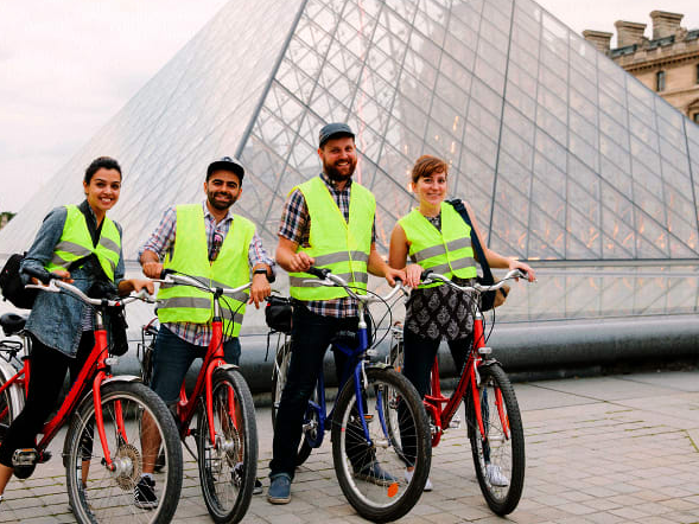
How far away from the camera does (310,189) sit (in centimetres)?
376

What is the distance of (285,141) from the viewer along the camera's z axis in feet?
56.6

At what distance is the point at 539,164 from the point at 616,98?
4.92 metres

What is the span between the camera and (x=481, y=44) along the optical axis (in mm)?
22272

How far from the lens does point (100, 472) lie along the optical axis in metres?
3.10

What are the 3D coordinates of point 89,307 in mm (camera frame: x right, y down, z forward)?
(-1039, 183, 3315)

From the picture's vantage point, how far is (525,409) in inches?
223

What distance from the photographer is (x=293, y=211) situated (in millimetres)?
3775

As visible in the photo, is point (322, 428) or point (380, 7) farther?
point (380, 7)

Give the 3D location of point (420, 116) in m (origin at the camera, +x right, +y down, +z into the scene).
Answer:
(1.65, -3.37, 19.29)

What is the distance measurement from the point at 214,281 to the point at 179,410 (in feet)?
1.89

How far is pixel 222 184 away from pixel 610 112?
21.2 m

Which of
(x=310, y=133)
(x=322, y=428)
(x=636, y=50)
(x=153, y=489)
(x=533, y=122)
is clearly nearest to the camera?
(x=153, y=489)

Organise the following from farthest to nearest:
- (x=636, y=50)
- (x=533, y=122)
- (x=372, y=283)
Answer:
(x=636, y=50)
(x=533, y=122)
(x=372, y=283)

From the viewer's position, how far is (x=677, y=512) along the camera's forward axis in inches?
136

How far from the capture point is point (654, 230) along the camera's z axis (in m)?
21.2

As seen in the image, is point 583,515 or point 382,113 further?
point 382,113

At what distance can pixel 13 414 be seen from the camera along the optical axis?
3366mm

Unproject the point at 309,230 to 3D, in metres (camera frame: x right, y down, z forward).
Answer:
(-0.18, -0.14, 3.80)

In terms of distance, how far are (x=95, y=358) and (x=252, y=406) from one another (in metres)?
0.62

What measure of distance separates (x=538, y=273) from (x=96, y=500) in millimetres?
14460

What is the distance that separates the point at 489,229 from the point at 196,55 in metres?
16.8

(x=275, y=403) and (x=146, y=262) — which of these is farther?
(x=275, y=403)
